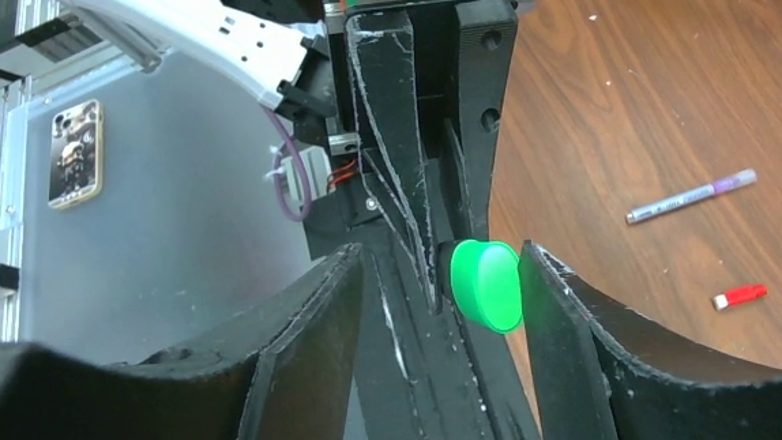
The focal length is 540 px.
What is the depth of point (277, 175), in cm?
61.6
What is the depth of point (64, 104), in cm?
76.3
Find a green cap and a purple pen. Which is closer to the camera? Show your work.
Green cap: at (484, 267), depth ≈ 15.4 cm
Purple pen: at (744, 177), depth ≈ 48.2 cm
Compare the depths: 15.4 < 48.2
Closer: green cap
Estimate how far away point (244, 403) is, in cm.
6.2
